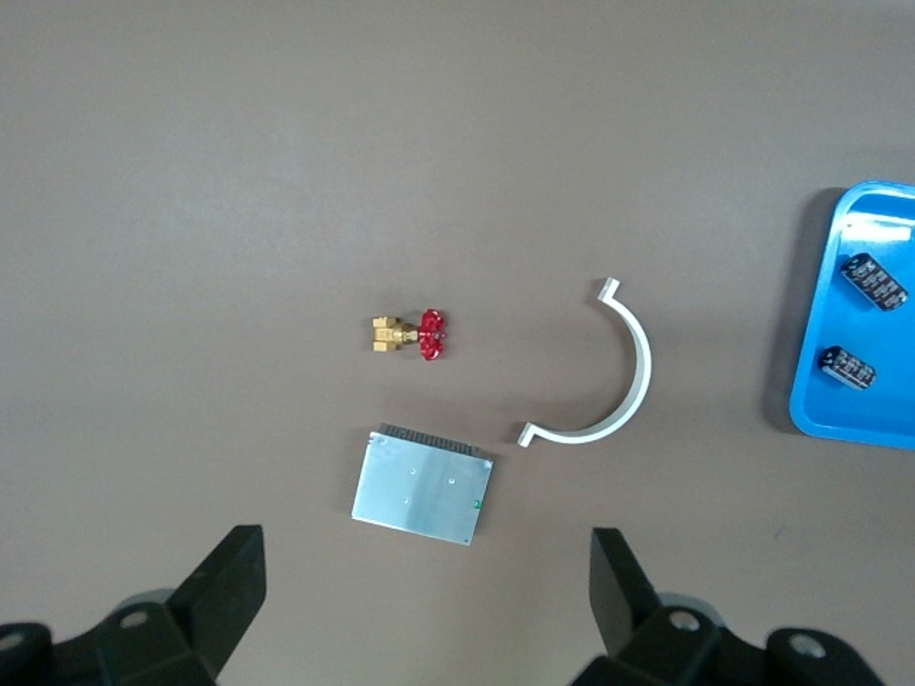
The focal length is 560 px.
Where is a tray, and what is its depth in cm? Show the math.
Position in the image: (875, 215)
Edges: (852, 187), (852, 440)
Size in pixels = 440 - 187 = 253 px
Real size: about 26.0 cm
Distance = focal length * real size / size in pixels = 560 * 26.0 / 253 = 57.5 cm
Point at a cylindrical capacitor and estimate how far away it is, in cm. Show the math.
Position in the image: (849, 370)
Edges: (822, 353), (870, 383)
Size in pixels = sqrt((870 - 822)^2 + (383 - 353)^2) = 57 px
Real size: about 5.6 cm
Distance = focal length * real size / size in pixels = 560 * 5.6 / 57 = 55.0 cm
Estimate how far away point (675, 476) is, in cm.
61.6
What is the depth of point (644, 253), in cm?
57.9
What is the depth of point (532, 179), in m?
0.567
